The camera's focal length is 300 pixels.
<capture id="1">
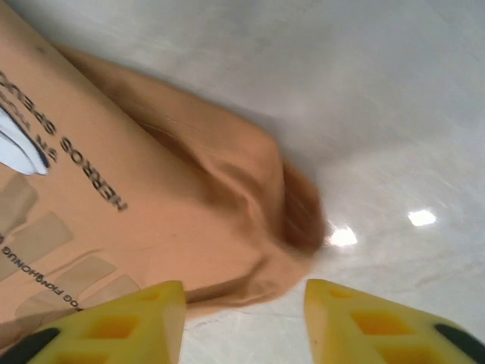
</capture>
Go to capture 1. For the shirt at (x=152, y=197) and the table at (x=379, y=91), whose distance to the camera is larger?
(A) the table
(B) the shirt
B
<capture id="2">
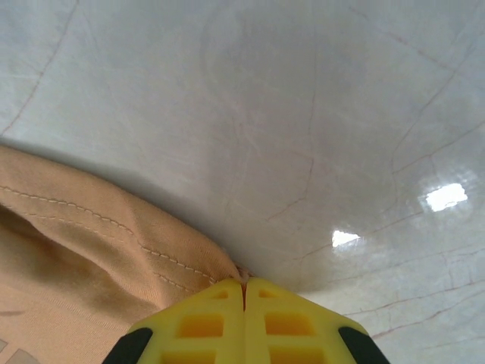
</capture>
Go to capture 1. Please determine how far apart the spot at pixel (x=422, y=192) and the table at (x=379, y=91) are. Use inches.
2 inches.
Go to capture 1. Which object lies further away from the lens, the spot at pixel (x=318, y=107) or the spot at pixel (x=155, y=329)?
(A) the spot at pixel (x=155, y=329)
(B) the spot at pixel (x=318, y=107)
B
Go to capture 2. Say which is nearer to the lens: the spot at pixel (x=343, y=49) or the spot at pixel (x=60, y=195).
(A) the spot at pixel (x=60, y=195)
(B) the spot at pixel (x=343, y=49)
B
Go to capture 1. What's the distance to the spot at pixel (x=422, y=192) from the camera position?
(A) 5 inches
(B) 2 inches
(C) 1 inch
A
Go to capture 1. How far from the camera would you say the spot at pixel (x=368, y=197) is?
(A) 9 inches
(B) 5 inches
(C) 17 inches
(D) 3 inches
B
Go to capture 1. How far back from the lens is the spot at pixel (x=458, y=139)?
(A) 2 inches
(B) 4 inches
B
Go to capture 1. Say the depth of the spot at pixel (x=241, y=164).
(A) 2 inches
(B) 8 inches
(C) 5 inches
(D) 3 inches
C
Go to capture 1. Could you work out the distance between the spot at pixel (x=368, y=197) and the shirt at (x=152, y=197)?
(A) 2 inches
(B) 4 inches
B
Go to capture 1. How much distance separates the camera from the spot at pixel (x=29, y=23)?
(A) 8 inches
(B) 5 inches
B
